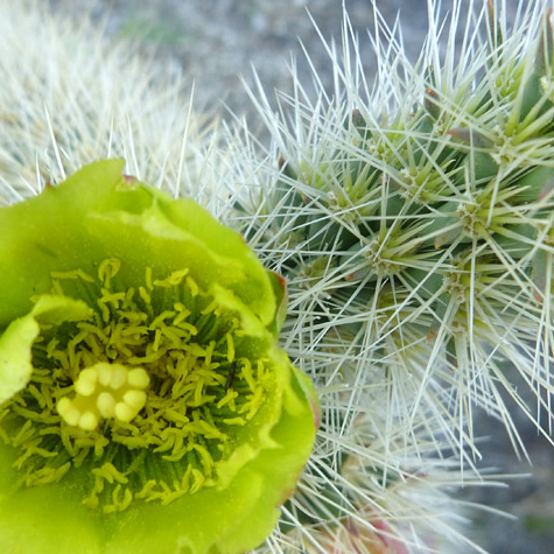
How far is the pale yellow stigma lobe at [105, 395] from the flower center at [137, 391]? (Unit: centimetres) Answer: 0.3 centimetres
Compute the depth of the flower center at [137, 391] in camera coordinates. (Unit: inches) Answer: 3.8 inches
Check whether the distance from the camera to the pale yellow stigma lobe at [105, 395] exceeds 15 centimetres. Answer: no
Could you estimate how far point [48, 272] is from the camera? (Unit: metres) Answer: 0.091 metres
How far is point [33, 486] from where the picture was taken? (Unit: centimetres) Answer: 9.3 centimetres
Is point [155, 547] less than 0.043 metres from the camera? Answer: no
